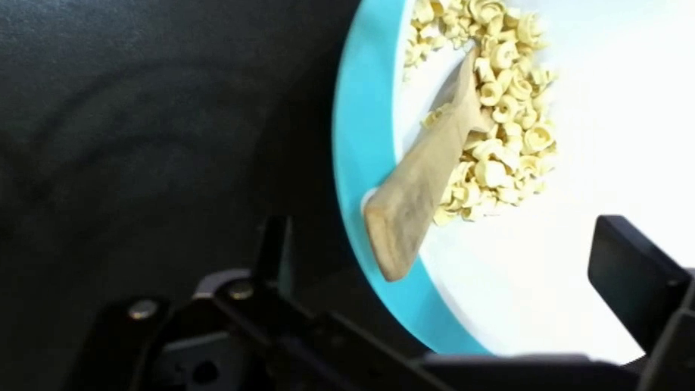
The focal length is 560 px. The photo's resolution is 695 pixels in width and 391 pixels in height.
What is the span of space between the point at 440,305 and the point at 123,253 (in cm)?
18.7

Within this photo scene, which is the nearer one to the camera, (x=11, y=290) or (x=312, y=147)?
(x=11, y=290)

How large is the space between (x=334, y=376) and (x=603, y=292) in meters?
0.103

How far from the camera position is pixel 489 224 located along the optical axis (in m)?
0.397

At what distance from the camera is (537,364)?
0.099 m

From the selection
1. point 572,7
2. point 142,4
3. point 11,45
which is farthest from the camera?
point 572,7

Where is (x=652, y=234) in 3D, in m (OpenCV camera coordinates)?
(0.202, 0.026, 0.371)

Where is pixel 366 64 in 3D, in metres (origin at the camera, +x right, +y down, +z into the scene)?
(0.007, -0.048, 0.205)

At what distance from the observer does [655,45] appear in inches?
14.68

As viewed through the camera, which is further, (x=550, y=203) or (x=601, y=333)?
(x=550, y=203)

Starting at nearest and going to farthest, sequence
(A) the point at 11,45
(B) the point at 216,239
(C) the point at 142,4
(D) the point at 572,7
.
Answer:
(A) the point at 11,45
(C) the point at 142,4
(B) the point at 216,239
(D) the point at 572,7

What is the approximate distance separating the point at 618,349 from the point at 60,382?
0.304 meters

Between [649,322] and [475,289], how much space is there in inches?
8.41

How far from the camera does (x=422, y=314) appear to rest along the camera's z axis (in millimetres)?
230

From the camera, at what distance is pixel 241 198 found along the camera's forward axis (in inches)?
13.60

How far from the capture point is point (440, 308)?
0.231 meters

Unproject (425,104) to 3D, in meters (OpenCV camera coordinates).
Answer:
(0.054, -0.064, 0.386)

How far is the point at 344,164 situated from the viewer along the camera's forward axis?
0.680 feet

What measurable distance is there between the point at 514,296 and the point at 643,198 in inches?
4.67

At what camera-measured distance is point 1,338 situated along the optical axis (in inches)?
11.45

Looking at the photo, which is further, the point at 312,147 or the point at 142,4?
the point at 312,147

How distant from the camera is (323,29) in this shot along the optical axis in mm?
358

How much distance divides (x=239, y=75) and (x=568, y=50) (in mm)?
238
